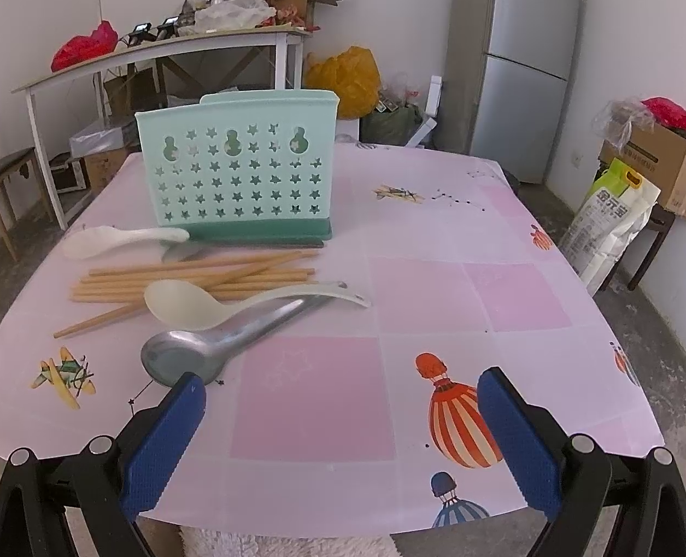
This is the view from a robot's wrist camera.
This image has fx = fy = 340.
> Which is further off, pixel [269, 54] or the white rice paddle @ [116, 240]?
Pixel [269, 54].
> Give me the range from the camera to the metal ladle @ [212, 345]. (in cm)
21 cm.
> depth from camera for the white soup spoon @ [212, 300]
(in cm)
25 cm.
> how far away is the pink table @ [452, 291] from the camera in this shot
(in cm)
28 cm.
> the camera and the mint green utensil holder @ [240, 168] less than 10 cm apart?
No.
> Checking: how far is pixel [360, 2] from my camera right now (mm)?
1508 mm.
